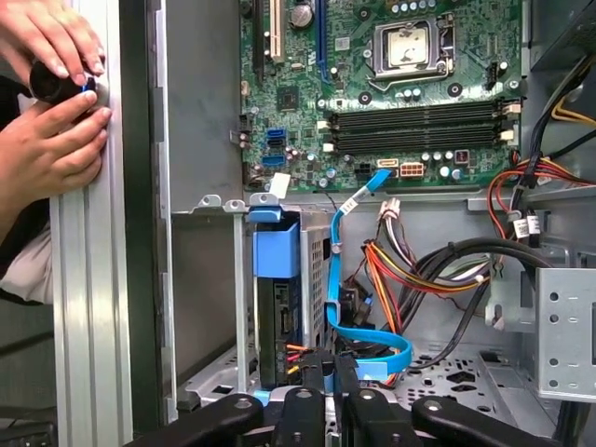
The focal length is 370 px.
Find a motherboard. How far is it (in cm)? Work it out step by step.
Location: (357, 88)
Edge pixels: (241, 95), (521, 95)
Span in pixels = 521 − 241 = 280 px
Real span ≈ 24.7 cm
Depth = focal length × real span / span in pixels = 370 × 24.7 / 280 = 32.6 cm
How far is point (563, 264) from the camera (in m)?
0.22
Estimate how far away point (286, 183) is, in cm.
30.1
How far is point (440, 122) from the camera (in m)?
0.31
